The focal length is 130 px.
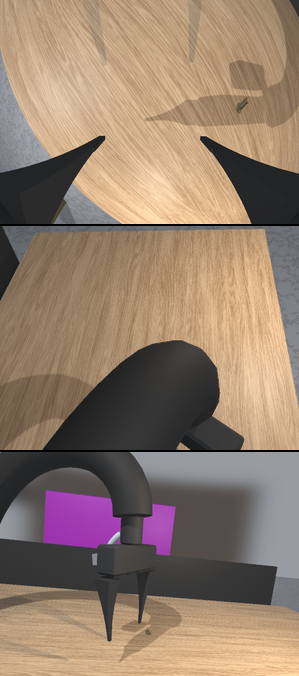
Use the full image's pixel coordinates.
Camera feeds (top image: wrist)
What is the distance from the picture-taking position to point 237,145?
0.679ft

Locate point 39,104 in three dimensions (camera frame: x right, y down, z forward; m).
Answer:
(-0.206, -0.014, 0.190)

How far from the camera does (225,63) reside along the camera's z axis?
0.177 meters

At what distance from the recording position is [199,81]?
0.183 meters

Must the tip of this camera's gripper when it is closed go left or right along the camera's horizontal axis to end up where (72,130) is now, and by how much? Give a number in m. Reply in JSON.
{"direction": "left", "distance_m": 0.134}

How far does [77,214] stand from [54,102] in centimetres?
241.7

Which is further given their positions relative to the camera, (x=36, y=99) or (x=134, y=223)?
(x=134, y=223)

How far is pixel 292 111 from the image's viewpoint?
0.632 feet

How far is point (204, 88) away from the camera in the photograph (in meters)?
0.186

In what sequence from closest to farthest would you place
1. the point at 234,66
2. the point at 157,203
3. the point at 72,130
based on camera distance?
the point at 234,66, the point at 72,130, the point at 157,203

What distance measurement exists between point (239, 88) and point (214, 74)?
5.3 cm

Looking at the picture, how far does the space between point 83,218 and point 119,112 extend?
2463mm

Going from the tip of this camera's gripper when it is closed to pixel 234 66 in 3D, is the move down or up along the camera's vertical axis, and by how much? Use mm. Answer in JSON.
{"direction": "up", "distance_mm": 101}

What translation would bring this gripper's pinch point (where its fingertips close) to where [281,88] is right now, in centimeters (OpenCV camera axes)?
(28.1, -7.7, 4.8)

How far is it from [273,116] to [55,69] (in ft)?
1.404

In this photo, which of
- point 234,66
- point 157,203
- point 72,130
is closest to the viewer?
point 234,66

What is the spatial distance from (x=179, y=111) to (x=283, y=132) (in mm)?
286

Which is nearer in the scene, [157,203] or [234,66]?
[234,66]

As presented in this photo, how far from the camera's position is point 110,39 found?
17.0 cm

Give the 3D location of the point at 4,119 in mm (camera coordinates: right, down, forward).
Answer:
(-2244, 126, 1177)

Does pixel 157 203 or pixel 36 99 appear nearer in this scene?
pixel 36 99

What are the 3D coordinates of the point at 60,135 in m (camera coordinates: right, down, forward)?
(-0.161, 0.042, 0.202)

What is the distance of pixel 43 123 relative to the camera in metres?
0.198

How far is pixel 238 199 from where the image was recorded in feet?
0.798

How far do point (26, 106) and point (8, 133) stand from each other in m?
2.245

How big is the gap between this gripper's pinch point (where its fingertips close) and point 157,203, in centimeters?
19.5

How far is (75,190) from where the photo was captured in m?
1.380
